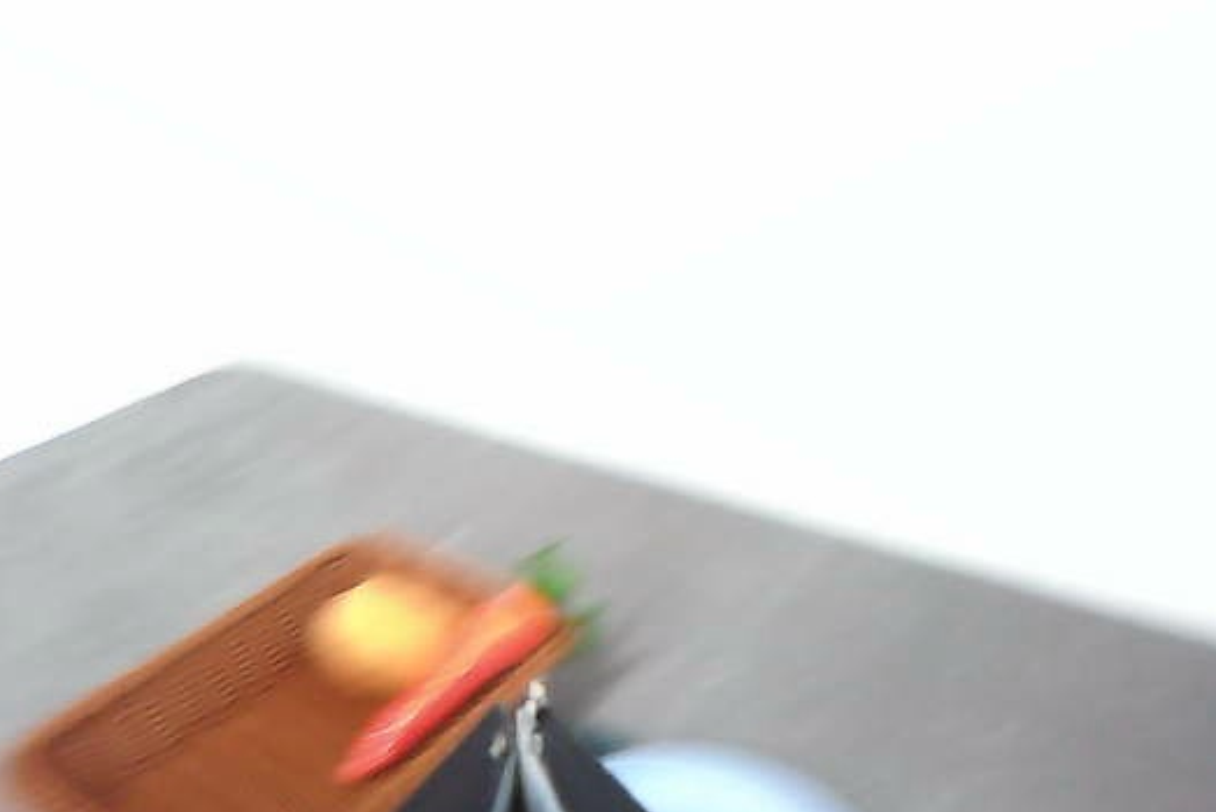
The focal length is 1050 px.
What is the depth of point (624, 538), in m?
0.825
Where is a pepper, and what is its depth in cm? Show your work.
Position in the image: (508, 627)
Opposite edges: (336, 774), (542, 597)
Size in pixels = sqrt((542 - 336)^2 + (774 - 597)^2) = 272 px
Real size ≈ 15.6 cm
Depth = focal length * real size / size in pixels = 1050 * 15.6 / 272 = 60.2 cm
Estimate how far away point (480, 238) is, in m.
0.885
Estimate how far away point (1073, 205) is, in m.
0.644
